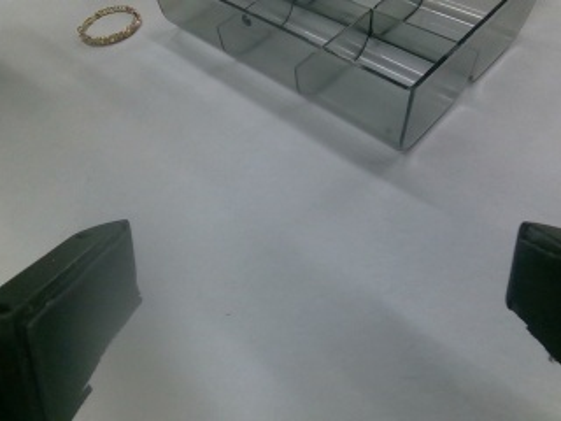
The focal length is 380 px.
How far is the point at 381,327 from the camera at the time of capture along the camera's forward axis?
139mm

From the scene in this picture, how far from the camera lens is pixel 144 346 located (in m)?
0.15

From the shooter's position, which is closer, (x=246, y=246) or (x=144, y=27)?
(x=246, y=246)

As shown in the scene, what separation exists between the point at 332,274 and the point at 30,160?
175mm

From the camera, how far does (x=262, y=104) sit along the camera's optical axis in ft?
0.68

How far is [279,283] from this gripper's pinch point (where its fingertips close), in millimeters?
48

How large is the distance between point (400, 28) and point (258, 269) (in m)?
0.17

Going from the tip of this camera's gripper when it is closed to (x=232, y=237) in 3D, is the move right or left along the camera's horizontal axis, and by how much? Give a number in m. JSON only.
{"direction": "left", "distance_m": 0.032}

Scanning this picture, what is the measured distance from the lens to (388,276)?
0.489 feet

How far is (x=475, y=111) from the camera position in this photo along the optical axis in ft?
0.61

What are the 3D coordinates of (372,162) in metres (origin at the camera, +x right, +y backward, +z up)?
(0.043, -0.178, 0.023)

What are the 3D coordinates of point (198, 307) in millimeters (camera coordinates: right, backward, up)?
(-32, -152, -39)

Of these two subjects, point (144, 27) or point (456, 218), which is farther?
point (144, 27)

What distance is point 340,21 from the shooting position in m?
0.23

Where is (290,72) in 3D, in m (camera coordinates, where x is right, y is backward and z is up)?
(0.005, -0.194, 0.070)

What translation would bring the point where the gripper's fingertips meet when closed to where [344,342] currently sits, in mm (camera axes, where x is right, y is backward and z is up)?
(13, -26, -42)

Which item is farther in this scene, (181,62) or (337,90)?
(181,62)

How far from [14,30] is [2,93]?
73 millimetres

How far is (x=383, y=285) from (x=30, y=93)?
0.24 m

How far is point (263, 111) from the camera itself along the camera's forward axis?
205mm

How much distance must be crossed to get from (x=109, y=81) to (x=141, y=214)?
0.11 meters

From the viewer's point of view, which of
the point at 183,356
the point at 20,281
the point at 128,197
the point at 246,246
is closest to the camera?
the point at 20,281

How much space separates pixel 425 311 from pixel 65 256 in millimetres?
119

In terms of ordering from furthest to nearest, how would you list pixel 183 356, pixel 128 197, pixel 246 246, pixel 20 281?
1. pixel 128 197
2. pixel 246 246
3. pixel 183 356
4. pixel 20 281

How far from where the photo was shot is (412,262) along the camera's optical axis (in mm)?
150

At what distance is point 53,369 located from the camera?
61 millimetres

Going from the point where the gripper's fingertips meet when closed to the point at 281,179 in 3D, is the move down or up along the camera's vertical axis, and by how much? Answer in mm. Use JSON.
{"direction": "up", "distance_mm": 21}
